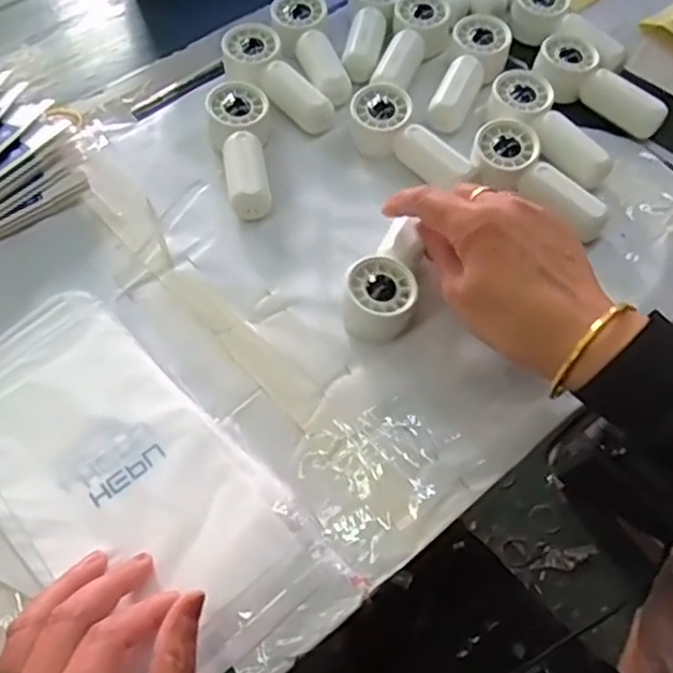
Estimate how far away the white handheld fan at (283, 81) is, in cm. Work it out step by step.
Edges: (232, 28), (316, 135)
Actual size ≈ 10.9 cm
Size in the image = √((316 − 232)² + (135 − 28)²) = 136 px
Focal length ≈ 670 px
Distance = focal length × actual size ÷ size in the image = 670 × 10.9 ÷ 136 = 53.7 cm
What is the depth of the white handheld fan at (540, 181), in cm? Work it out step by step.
Edges: (474, 137), (607, 215)
Actual size ≈ 11.1 cm
Size in the image = √((607 − 474)² + (215 − 137)²) = 154 px
Distance = focal length × actual size ÷ size in the image = 670 × 11.1 ÷ 154 = 48.3 cm
